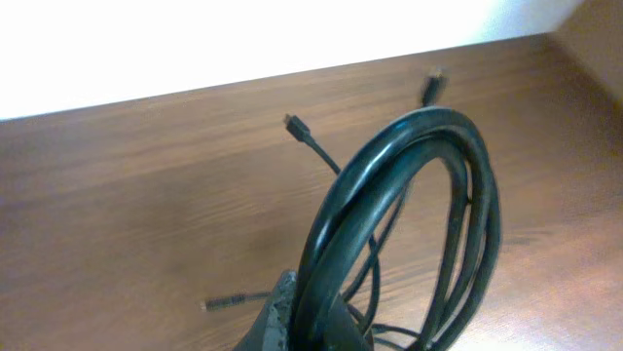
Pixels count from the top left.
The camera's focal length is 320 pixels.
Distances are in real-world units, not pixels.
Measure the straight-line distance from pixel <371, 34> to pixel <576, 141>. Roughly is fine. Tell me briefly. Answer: 446 mm or so.
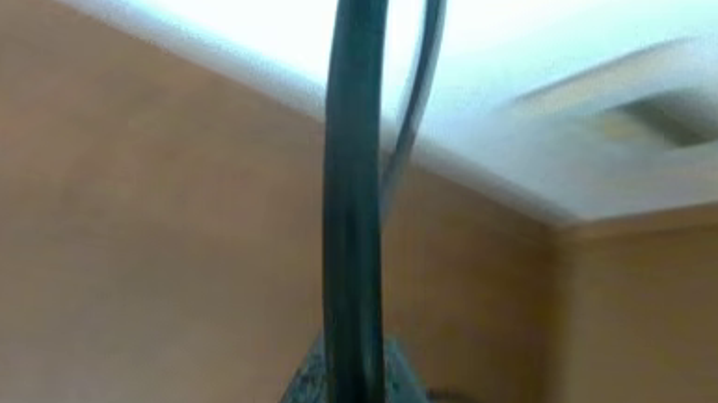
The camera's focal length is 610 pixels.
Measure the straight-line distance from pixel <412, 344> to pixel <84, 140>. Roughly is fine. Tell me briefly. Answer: 320 mm or so.
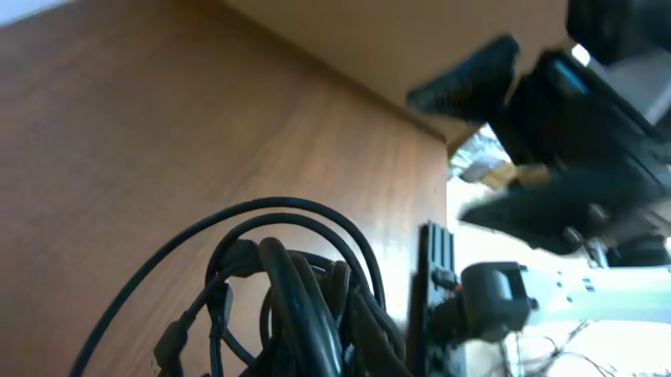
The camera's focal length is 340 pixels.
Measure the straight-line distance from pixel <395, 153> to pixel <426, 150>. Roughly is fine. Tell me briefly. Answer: 112 mm or so.
